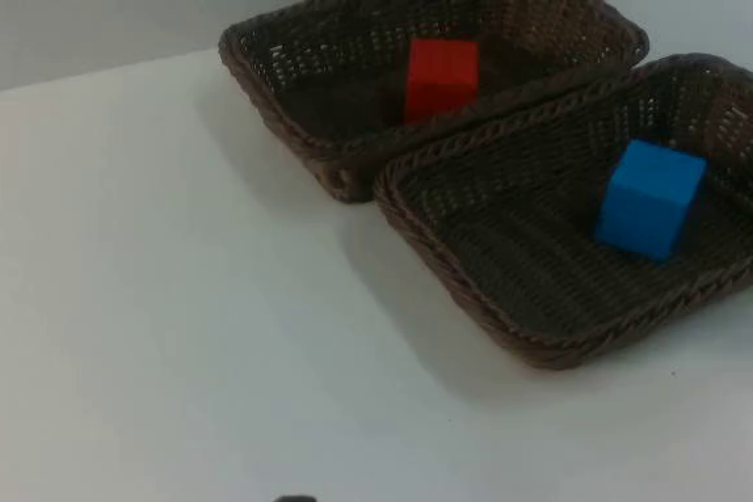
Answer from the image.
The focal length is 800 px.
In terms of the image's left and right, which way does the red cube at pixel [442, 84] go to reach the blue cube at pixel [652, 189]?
Right
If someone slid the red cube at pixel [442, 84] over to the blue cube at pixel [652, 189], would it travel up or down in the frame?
Down
